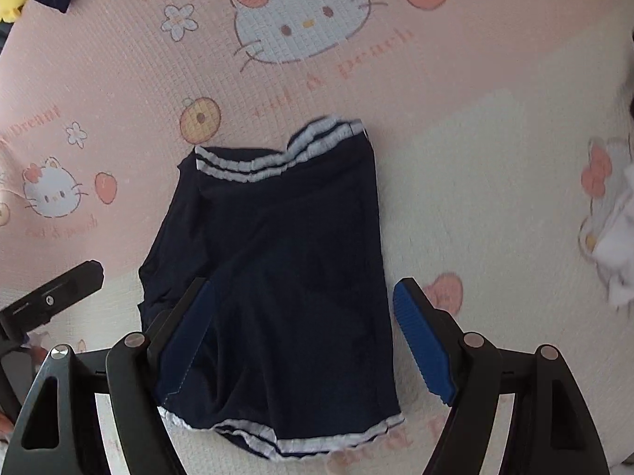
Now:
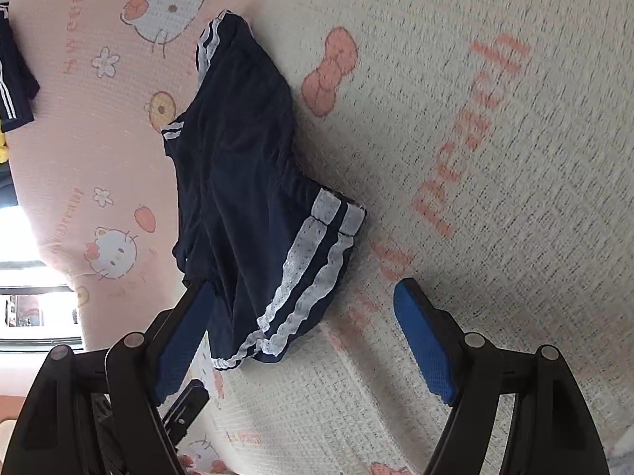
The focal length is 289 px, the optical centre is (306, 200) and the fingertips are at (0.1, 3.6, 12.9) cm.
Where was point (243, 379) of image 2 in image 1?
[190, 438]
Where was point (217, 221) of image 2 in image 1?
[234, 310]
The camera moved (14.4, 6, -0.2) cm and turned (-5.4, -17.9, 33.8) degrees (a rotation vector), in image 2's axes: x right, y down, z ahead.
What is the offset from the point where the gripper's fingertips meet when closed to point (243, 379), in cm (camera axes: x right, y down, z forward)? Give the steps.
Same point in image 1: (190, 438)
Lens distortion: too large to triangulate
Estimated depth ≈ 23.9 cm
Right of the camera ≈ -6.2 cm
Down from the camera ≈ 17.7 cm
From the fingertips = (right, down, depth) - fingertips = (-6.2, 17.7, 23.9) - (0.1, 3.6, 12.9) = (-6.3, 14.1, 11.0) cm
Between the fingers? no
